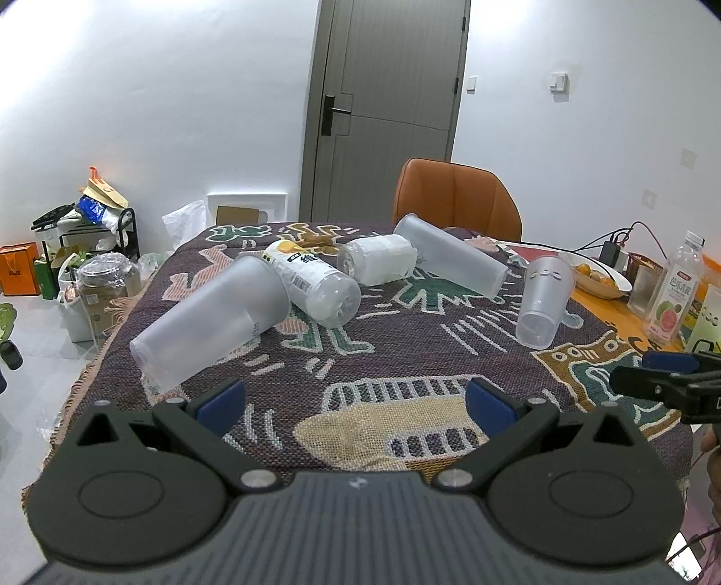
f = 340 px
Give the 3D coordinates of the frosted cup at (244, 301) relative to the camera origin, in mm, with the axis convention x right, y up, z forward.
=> [-103, -1, 295]
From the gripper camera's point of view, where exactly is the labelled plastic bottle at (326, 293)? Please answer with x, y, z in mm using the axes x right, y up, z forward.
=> [-31, 8, 349]
